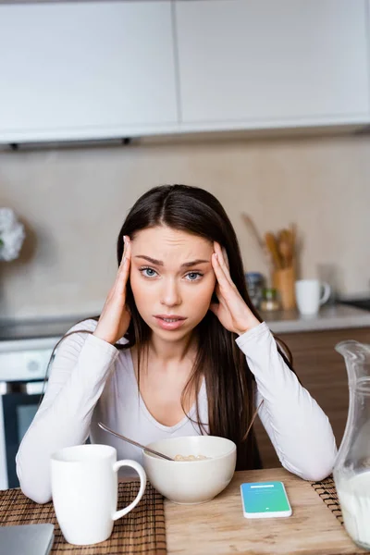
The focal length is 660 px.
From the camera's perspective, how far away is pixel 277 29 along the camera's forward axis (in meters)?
2.45

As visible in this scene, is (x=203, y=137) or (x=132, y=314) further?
(x=203, y=137)

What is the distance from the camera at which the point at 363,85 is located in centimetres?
250

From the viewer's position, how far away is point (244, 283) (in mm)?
1376

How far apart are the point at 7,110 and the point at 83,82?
0.29m

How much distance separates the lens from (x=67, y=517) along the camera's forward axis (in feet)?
2.67

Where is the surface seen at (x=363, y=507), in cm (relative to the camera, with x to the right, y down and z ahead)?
(21, 27, 77)

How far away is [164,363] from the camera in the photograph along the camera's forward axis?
4.75 ft

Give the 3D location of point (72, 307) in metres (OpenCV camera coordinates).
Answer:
(-0.46, 0.12, 2.74)

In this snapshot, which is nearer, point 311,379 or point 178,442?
point 178,442

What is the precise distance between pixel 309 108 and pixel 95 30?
0.83 metres

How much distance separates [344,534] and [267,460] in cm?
146

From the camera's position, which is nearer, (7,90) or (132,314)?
(132,314)

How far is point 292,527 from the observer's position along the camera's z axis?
0.84 meters

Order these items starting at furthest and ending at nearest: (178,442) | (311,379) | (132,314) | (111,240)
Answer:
(111,240), (311,379), (132,314), (178,442)

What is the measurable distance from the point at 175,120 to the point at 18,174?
0.72 m

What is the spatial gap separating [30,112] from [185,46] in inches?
24.1

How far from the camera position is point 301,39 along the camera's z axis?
8.07 feet

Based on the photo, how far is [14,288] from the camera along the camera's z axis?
2.71 m

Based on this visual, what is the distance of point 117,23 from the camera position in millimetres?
2385

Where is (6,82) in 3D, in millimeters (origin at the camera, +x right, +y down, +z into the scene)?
(-635, -694, 2363)

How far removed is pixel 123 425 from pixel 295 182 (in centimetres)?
172

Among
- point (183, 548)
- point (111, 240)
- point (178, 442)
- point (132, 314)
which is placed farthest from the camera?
point (111, 240)
